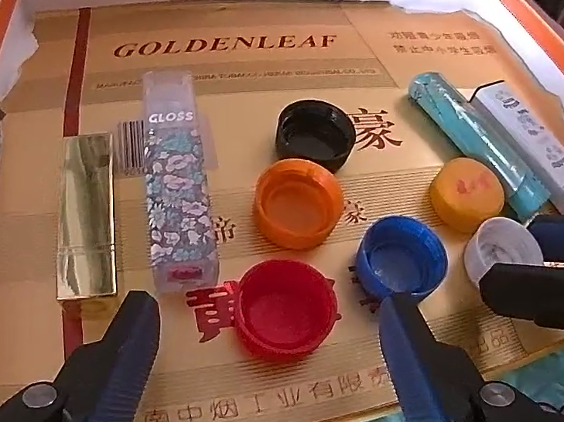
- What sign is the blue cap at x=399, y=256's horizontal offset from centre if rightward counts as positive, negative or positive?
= positive
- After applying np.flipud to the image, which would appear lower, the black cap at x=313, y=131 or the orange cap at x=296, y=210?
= the black cap
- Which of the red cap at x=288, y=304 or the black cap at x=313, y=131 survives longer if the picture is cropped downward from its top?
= the red cap
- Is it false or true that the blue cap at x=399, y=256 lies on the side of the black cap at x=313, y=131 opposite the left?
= true
